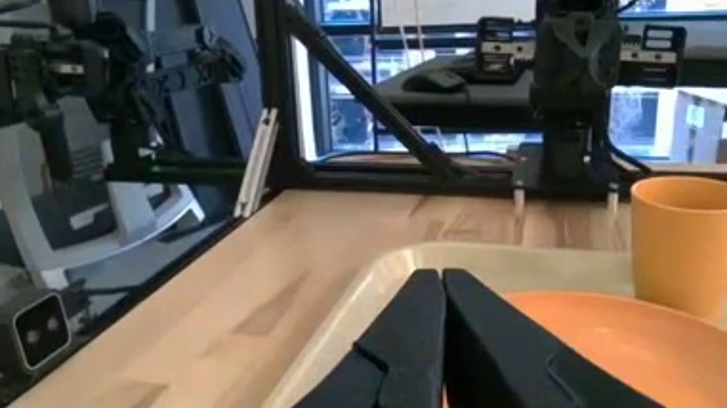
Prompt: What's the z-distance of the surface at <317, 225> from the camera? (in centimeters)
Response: 70.7 cm

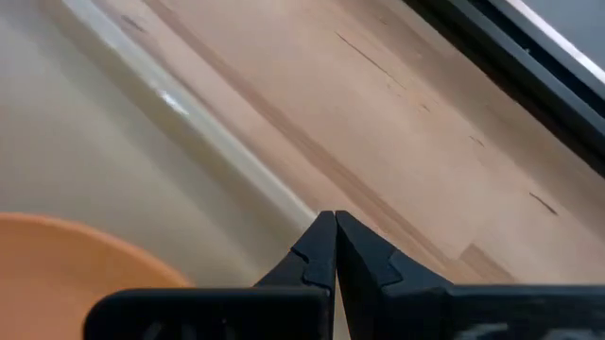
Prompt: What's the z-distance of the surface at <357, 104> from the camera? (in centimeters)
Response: 15.9 cm

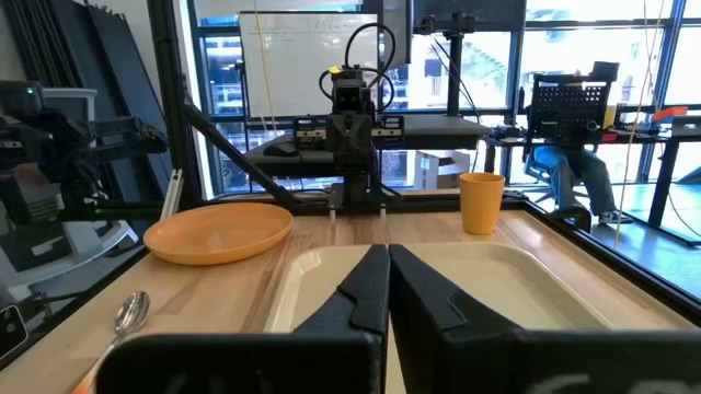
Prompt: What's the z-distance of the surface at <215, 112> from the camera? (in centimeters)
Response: 350.4 cm

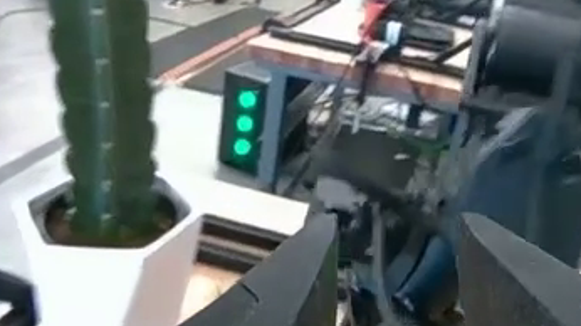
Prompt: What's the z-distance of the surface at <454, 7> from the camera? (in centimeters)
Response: 190.0 cm

